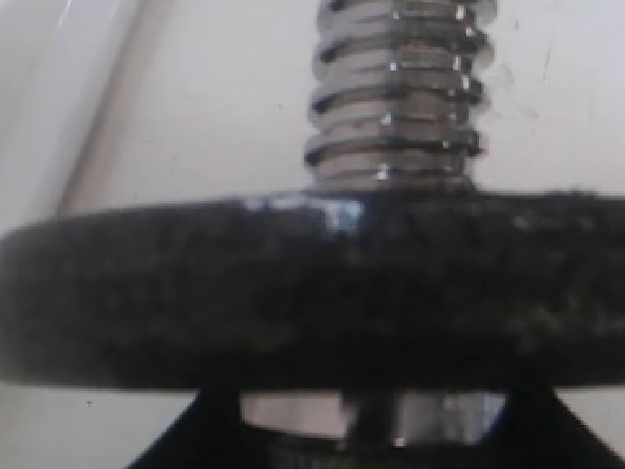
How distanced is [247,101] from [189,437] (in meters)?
0.139

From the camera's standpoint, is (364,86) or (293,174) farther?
(293,174)

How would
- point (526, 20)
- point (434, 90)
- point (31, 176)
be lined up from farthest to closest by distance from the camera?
point (526, 20) > point (31, 176) > point (434, 90)

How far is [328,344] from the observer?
6.6 centimetres

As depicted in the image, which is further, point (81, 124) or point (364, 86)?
point (81, 124)

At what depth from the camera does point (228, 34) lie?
221mm

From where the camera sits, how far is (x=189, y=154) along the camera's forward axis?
0.677 ft

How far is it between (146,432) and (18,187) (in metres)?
0.063

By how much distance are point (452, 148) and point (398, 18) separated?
0.017m

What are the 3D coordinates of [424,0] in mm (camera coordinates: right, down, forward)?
(13, -27, 91)

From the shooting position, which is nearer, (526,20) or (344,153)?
(344,153)

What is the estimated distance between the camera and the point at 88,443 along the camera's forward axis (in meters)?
0.179

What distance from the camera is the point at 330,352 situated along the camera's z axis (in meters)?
0.067

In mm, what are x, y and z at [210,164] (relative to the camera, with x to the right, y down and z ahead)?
(-26, -18, 206)

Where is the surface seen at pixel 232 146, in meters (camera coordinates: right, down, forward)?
(-0.021, -0.023, 0.208)

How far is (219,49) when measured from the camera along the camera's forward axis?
0.720 ft

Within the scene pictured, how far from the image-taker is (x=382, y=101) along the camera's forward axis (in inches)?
3.57

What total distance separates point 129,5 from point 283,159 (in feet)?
0.194

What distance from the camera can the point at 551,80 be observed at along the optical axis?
0.227 meters

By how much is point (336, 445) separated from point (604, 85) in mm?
176

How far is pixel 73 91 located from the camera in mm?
203

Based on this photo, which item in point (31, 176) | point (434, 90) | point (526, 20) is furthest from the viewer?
point (526, 20)
